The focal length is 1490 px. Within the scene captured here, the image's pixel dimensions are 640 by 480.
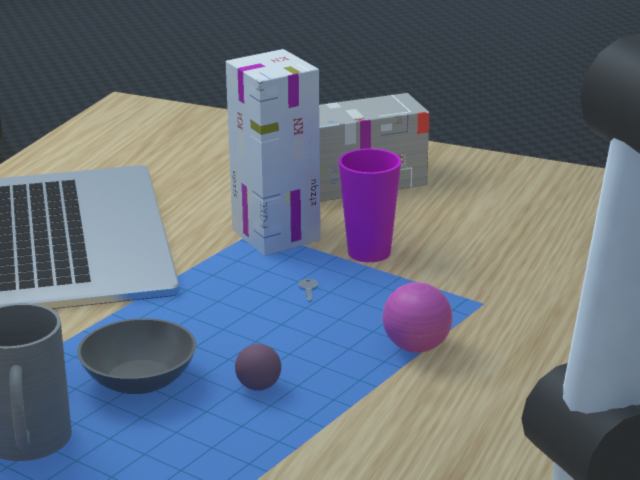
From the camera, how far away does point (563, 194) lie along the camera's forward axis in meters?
1.748

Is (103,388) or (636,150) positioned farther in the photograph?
(103,388)

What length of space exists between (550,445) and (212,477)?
338 mm

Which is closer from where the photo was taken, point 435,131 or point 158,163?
point 158,163

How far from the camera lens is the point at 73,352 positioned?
4.703 ft

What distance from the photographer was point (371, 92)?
12.407 ft

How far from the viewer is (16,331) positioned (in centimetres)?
129.9

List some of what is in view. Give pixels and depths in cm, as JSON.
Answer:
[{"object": "key", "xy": [308, 287], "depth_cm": 154.0}, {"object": "mug", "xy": [32, 383], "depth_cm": 124.2}]

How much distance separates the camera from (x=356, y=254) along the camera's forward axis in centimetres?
159.7

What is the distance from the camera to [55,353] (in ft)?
4.104

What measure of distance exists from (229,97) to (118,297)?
249 millimetres

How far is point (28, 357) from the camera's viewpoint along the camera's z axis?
1230 millimetres

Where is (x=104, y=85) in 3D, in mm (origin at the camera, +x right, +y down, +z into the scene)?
(-556, -398, 3844)

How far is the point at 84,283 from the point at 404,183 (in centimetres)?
42.7

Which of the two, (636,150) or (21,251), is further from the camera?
(21,251)

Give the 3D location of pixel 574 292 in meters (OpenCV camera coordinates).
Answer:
(0.262, 0.054, 1.533)

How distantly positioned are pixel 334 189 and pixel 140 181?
231mm

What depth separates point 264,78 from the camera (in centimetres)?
153.0
